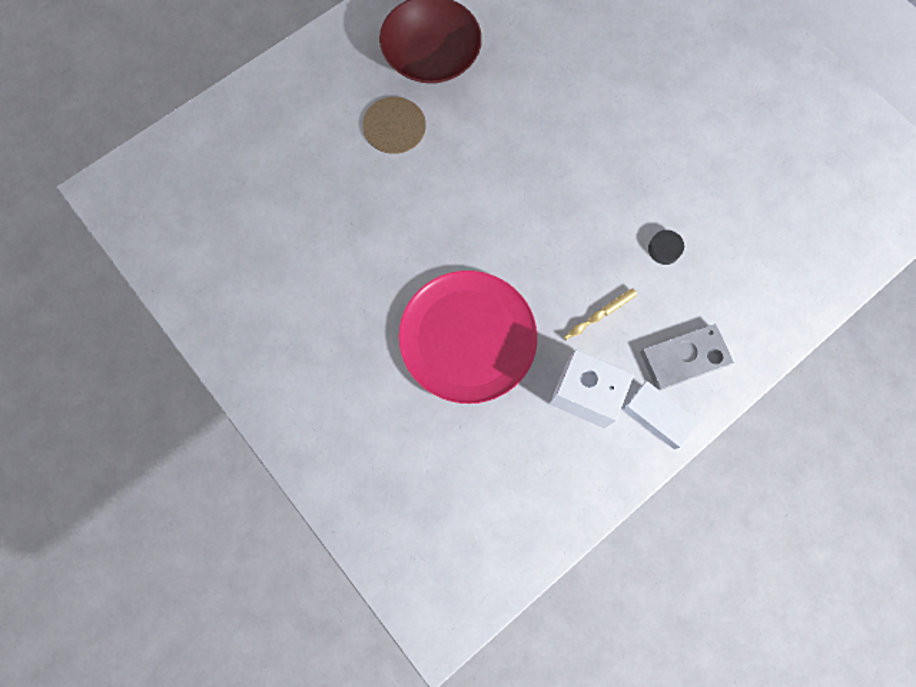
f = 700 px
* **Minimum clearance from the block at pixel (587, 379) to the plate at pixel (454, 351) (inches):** 1.6
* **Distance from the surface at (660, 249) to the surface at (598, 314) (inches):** 4.8
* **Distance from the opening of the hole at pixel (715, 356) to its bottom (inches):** 0.6
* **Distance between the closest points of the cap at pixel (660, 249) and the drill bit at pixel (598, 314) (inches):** 2.1
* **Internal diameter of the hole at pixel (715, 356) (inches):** 0.8
